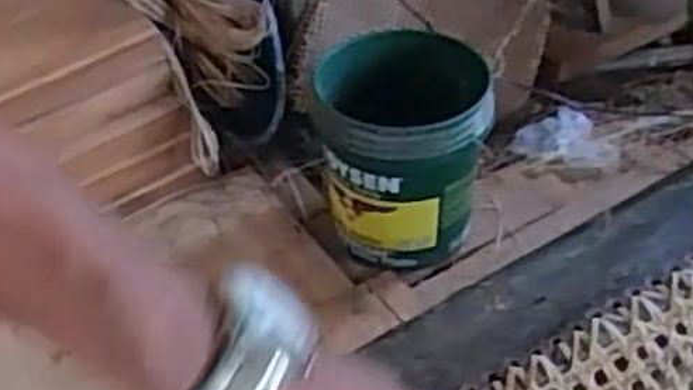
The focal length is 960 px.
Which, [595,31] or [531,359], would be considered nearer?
[531,359]

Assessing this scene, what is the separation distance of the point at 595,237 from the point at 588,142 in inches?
56.23

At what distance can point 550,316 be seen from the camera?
467 mm

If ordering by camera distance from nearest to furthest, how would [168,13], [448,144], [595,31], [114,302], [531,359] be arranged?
[114,302] < [531,359] < [448,144] < [168,13] < [595,31]

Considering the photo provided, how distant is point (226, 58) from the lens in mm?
1792

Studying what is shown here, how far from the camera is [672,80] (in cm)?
217.9

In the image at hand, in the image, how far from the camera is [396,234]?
163.2cm

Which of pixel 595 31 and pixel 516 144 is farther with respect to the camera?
pixel 595 31

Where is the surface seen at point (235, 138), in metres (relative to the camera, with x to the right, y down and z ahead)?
(-0.215, -0.109, 1.859)

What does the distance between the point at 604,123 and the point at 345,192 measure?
628mm

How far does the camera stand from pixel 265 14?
1.772 m

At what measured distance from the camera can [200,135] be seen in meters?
1.766

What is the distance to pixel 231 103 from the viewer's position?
5.997ft

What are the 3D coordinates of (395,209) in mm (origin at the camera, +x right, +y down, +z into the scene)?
(80, 24, 1586)

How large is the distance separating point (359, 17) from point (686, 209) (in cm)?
138.4

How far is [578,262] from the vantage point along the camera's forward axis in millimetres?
492

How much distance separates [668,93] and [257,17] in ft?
3.230

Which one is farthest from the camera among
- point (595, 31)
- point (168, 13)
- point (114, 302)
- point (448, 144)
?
point (595, 31)

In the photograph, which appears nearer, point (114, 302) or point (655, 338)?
point (114, 302)

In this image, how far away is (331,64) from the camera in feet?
5.401

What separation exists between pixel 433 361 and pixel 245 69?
1404 mm

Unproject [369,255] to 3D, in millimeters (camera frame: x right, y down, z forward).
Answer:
(40, 106, 1675)

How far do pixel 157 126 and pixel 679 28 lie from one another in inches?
45.98
